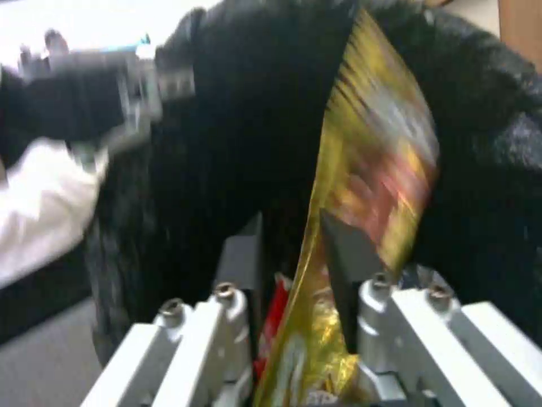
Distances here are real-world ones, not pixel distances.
Estimate the distance that separates point <183, 44> and point <1, 333>. Close to 60.7 cm.
distance camera point <183, 44> Somewhere near 18.5 cm.
Tell me how far into the scene point <41, 266> sits, measured from the camera. The camera is 52.9 cm from point <41, 266>.
How far is point <1, 333> from me, looking through this camera? About 51.0 cm from the camera.
